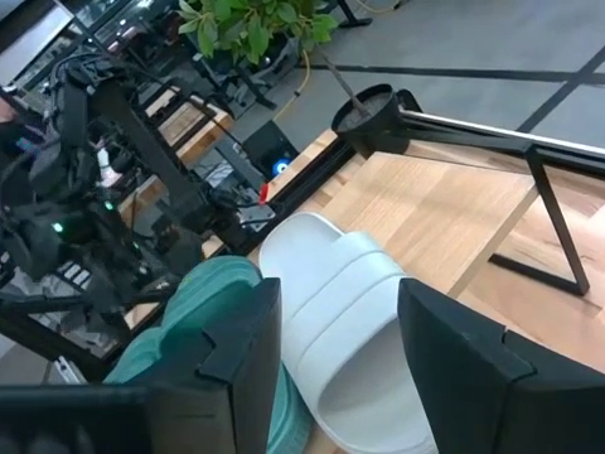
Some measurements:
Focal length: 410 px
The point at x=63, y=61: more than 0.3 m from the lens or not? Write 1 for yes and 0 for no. 1
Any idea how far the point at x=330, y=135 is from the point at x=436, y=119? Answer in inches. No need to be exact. 12 in
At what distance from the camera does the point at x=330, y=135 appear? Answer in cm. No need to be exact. 93 cm
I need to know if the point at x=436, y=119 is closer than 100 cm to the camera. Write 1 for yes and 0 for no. 1
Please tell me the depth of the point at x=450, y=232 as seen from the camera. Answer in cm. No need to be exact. 30 cm
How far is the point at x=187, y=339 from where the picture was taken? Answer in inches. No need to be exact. 13 in
